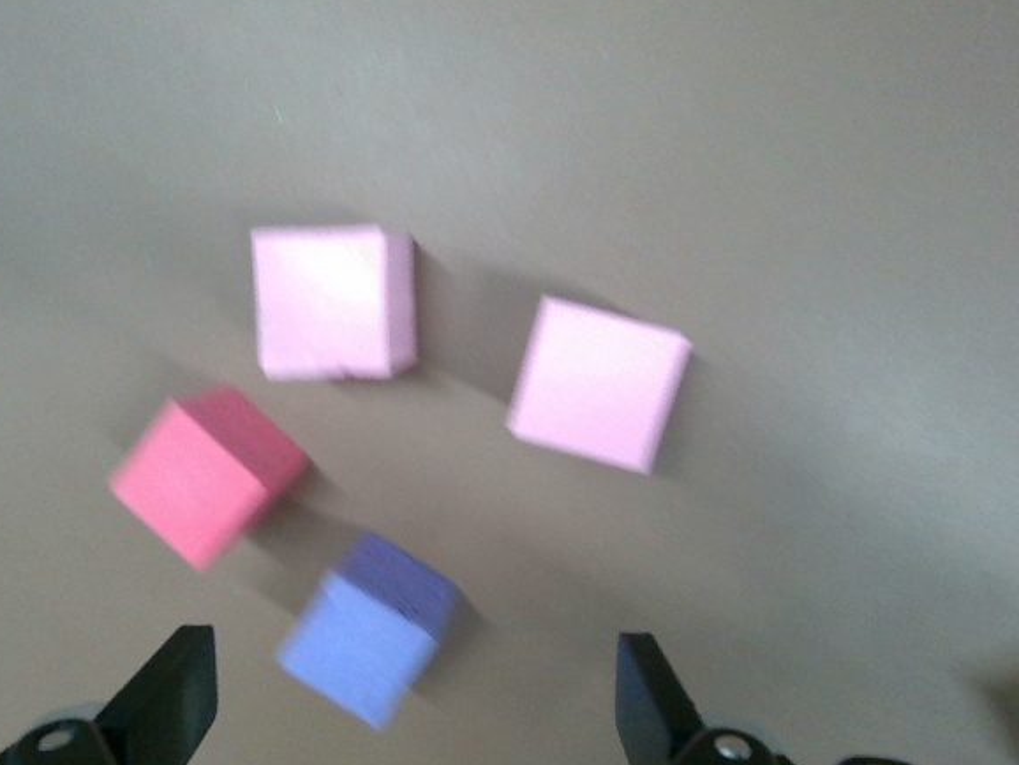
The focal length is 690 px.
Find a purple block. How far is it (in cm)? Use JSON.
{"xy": [372, 626], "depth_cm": 32.9}
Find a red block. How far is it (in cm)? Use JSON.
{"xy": [207, 475], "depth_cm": 32.7}
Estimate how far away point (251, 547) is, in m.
0.396
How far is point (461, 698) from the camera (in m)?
0.395
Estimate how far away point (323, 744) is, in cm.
41.4
